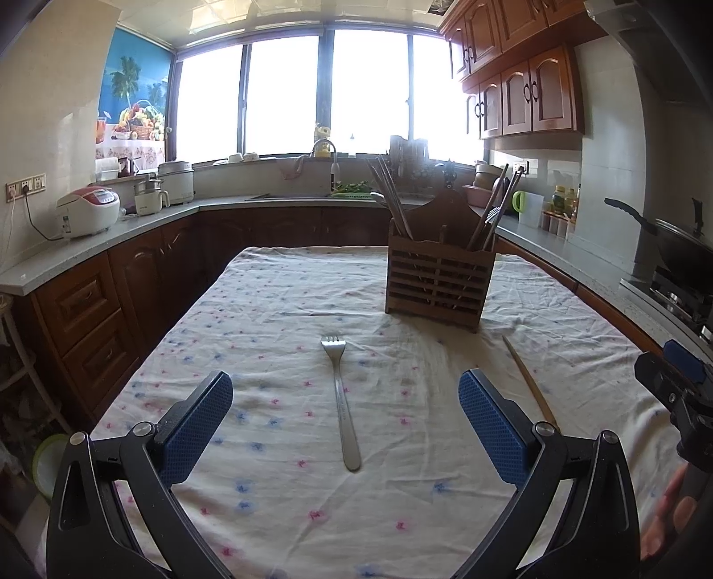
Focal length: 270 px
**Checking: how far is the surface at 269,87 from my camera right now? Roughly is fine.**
I'd estimate 168 centimetres.

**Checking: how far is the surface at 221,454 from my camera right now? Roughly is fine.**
I'd estimate 18 centimetres.

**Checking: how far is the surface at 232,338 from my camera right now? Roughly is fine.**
I'd estimate 33 centimetres.

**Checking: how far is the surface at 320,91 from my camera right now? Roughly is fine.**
I'd estimate 169 centimetres.

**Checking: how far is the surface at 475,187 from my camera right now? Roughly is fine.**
I'd estimate 156 centimetres.

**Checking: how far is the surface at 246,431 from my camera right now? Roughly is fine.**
I'd estimate 20 centimetres.

